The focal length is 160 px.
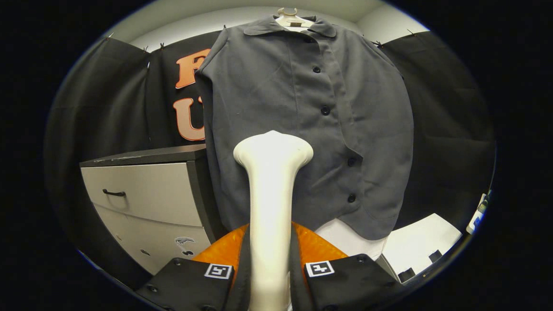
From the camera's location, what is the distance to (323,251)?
3.34 inches

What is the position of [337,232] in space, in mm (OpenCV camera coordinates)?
(123, 173, 260)

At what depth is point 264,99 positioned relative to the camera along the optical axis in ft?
0.816

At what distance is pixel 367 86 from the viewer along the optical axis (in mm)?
249

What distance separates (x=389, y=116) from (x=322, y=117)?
0.494 ft

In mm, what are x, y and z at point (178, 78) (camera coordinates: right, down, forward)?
(-647, -604, 773)

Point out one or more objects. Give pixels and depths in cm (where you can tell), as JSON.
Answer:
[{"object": "white garment steamer", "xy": [271, 192]}, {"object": "pale hanger", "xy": [292, 20]}, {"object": "grey button-up shirt", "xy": [294, 116], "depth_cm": 25.0}]

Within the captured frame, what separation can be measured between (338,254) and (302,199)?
17.3 cm

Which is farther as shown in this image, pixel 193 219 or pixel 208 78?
pixel 193 219

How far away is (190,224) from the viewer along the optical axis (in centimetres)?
26.2

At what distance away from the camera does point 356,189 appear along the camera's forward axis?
0.832ft

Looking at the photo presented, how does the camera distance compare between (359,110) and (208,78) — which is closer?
(208,78)

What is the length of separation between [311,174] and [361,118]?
5.95 inches

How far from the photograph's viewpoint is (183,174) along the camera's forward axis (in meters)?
0.232

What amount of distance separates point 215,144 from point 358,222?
1.040ft

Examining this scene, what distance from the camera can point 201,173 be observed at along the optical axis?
25.1cm

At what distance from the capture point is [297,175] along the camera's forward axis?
0.250m
